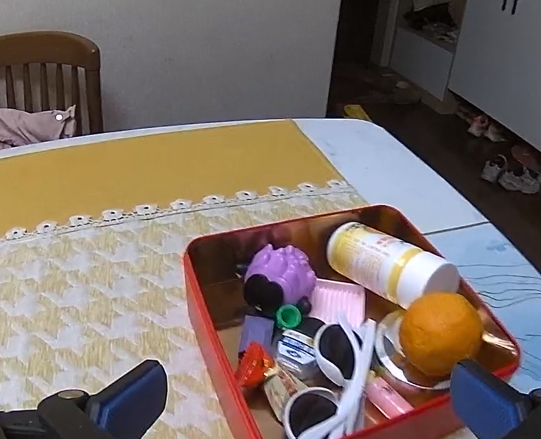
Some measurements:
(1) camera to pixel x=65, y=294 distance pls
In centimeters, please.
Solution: 37.1 centimeters
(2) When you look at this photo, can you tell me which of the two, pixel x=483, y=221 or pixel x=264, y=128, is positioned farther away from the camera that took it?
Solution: pixel x=264, y=128
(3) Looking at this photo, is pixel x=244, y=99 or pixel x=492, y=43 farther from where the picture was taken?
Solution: pixel x=492, y=43
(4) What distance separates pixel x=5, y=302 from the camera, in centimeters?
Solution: 35.8 centimeters
